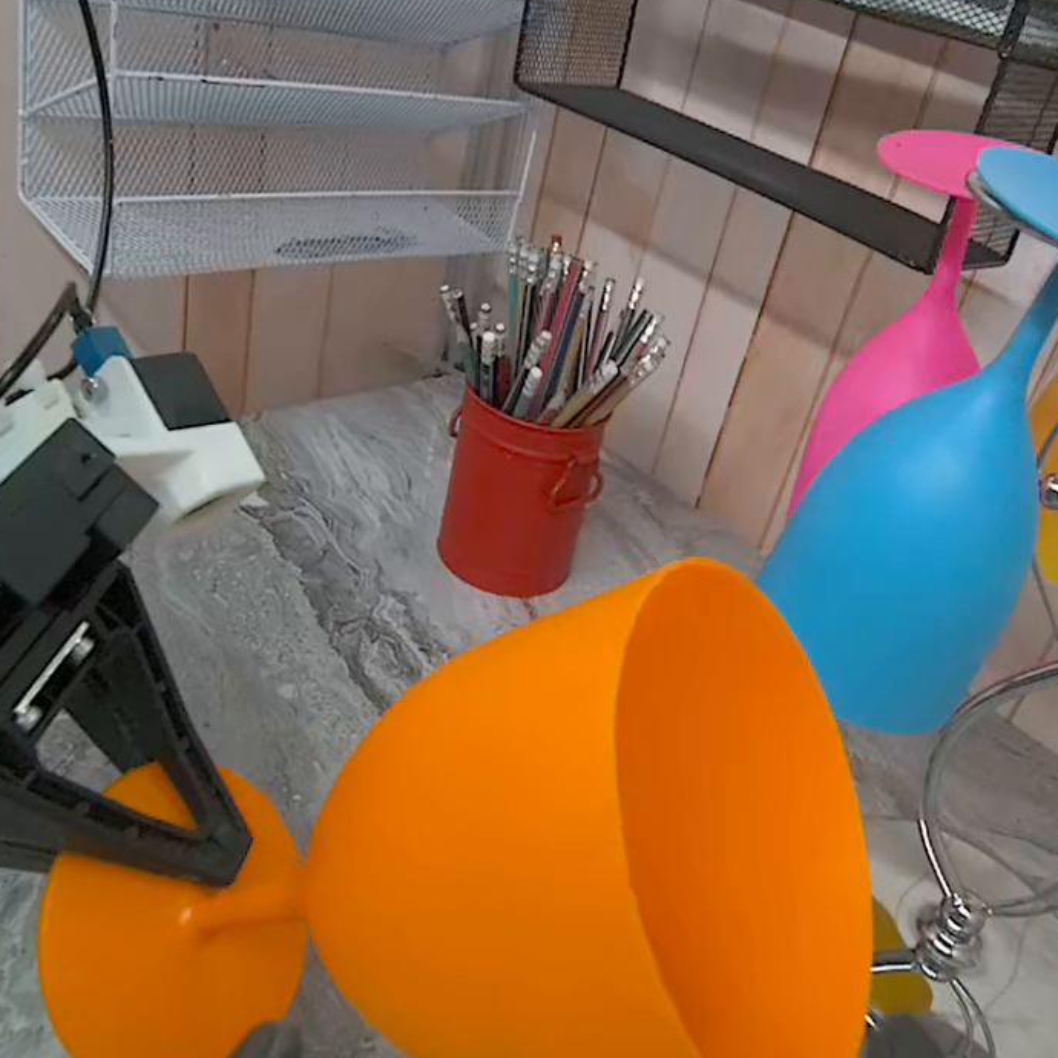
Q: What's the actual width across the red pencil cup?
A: About 8.6 cm.
